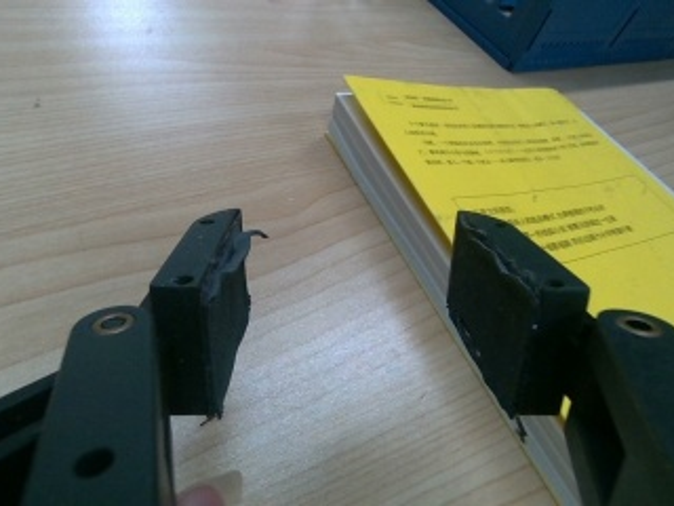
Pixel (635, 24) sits 12 inches from the camera.
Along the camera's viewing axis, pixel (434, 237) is 6 inches out.
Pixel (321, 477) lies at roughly 5 inches from the camera.
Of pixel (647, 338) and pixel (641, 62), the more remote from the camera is pixel (641, 62).
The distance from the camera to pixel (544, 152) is 8 inches.
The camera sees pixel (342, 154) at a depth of 8 inches.
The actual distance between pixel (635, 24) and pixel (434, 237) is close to 11 inches.
